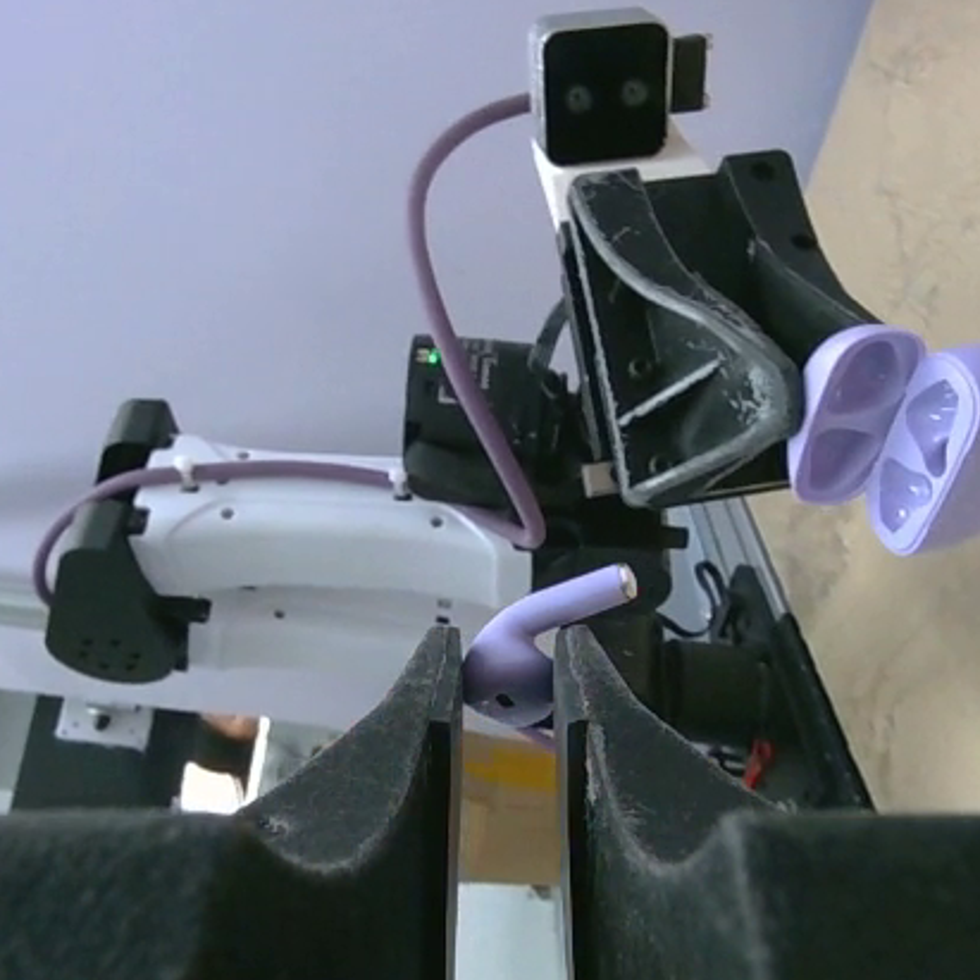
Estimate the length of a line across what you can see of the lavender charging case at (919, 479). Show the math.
True span ≈ 4.4 cm
Endpoints: (907, 553), (942, 351)
Apparent span = √((942 − 907)² + (553 − 351)²) = 205 px
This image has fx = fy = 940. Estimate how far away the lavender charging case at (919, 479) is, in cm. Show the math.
Depth = focal length × true span / apparent span = 940 × 4.4 / 205 = 20.2 cm
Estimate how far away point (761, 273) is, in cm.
26.5
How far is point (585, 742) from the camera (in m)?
0.09
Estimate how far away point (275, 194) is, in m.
0.68
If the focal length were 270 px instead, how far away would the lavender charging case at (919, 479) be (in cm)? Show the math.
Depth = focal length × true span / apparent span = 270 × 4.4 / 205 = 5.8 cm
